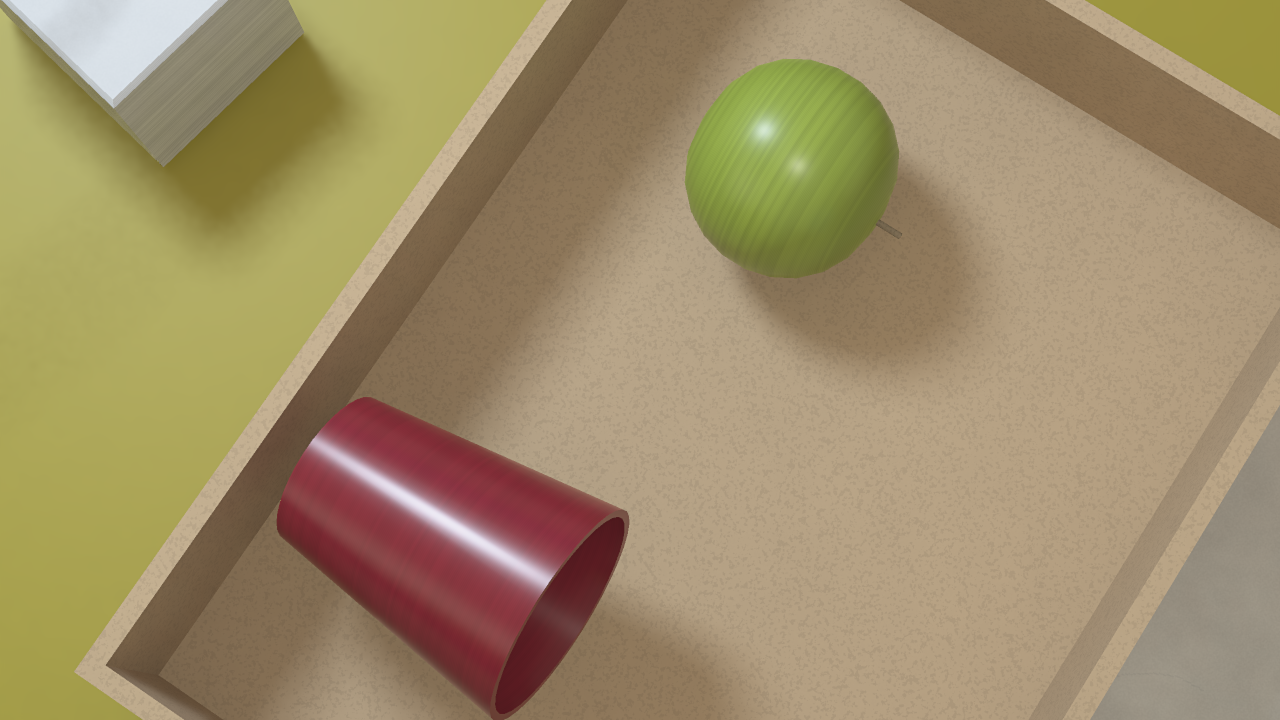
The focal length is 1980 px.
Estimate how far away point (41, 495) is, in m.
0.77
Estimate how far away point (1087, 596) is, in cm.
75.3
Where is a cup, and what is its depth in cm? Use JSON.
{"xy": [453, 547], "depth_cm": 65.7}
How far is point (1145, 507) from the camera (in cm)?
75.9
